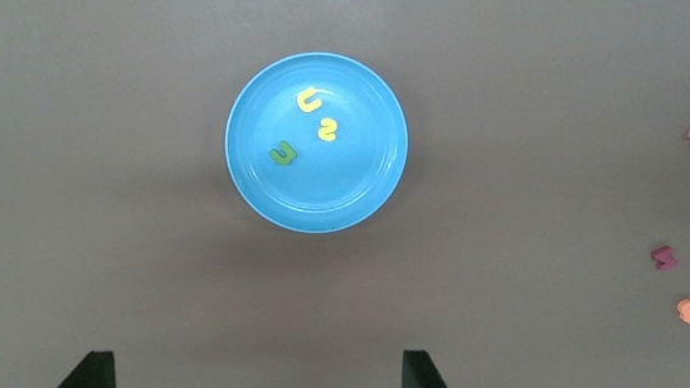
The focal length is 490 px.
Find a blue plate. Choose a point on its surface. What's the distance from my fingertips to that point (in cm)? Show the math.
Where the fingertips would meet: pixel (260, 361), depth ≈ 16.4 cm
Blue plate: pixel (316, 130), depth ≈ 54.1 cm
Ahead = object depth − fingertip depth = 54.1 − 16.4 = 37.7 cm
Right of the fingertips ≈ 3.9 cm
Down from the fingertips ≈ -11.4 cm
Total distance = √(ahead² + right² + down²) = √(37.7² + 3.9² + (-11.4)²) = 39.6 cm
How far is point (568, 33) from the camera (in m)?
0.524
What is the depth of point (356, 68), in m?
0.513
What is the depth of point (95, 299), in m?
0.592
